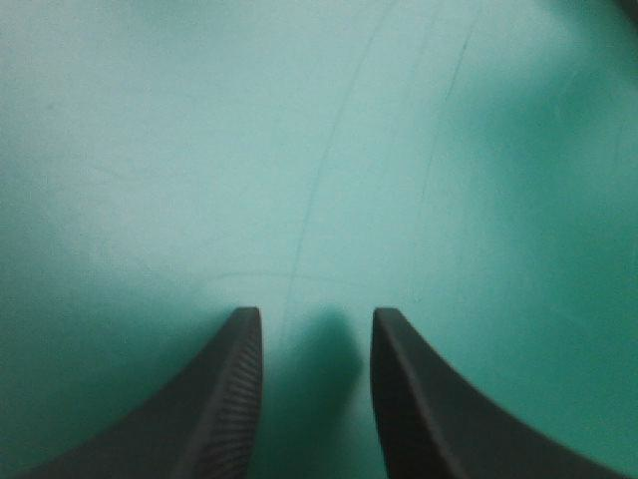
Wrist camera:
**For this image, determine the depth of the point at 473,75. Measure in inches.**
5.9 in

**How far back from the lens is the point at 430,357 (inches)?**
3.6 in

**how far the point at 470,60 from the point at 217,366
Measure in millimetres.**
116 mm

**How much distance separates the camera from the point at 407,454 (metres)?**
0.085 m

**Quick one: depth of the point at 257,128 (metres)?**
0.124 m

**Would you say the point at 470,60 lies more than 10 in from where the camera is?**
no

